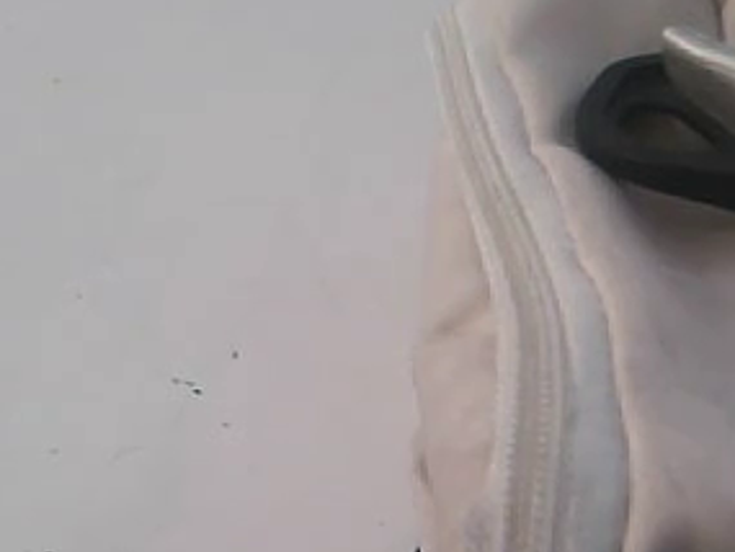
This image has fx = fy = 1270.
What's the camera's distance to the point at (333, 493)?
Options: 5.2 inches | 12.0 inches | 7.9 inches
12.0 inches
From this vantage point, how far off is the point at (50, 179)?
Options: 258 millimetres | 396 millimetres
396 millimetres
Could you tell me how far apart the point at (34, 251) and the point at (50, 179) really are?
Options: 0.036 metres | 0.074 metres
0.036 metres
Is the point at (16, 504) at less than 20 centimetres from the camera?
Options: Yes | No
No
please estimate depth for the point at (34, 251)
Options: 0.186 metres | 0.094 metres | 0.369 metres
0.369 metres
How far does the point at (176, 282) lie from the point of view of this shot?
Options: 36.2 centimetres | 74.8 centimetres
36.2 centimetres
